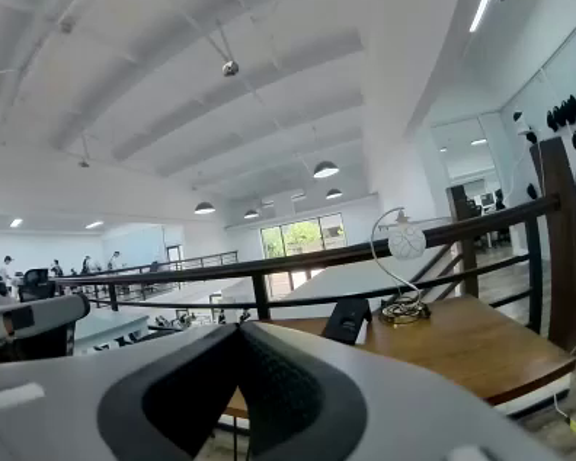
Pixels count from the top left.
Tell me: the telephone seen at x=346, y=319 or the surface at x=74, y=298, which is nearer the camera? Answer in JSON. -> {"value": "surface at x=74, y=298"}
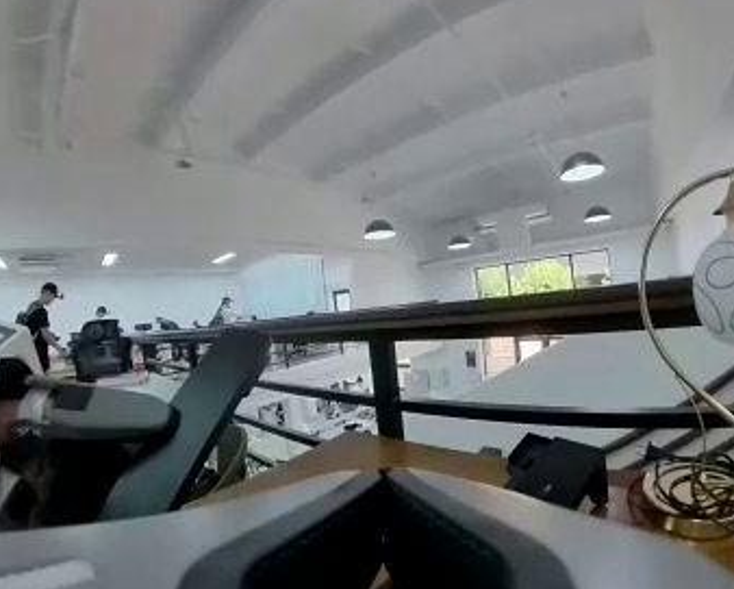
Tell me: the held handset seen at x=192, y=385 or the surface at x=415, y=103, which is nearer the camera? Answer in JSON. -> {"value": "held handset seen at x=192, y=385"}
